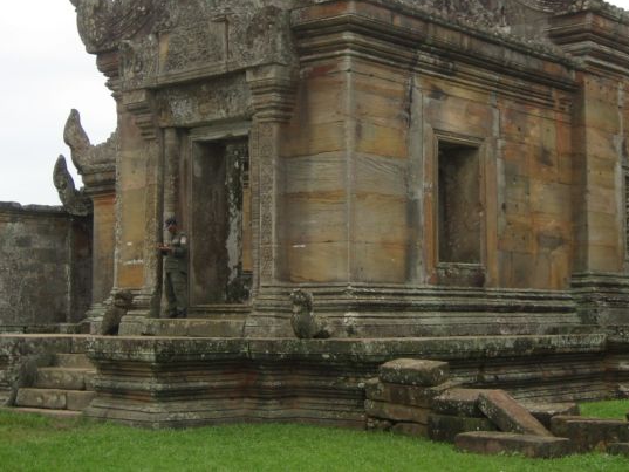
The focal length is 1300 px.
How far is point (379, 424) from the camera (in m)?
12.39
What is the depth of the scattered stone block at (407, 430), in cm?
1209.4
